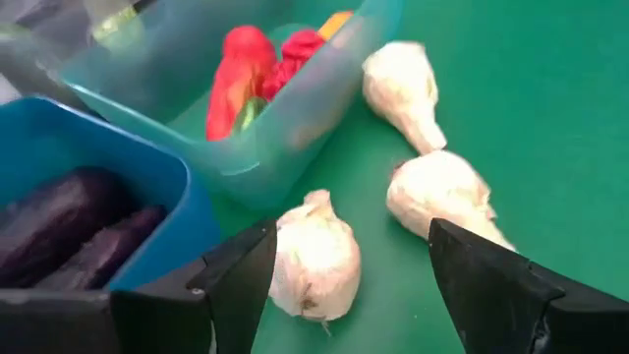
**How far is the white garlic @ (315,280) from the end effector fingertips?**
Distance is 24 mm.

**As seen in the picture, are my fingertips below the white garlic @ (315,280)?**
No.

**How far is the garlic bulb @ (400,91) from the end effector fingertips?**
Distance is 104 mm.

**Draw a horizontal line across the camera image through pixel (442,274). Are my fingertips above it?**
Yes.

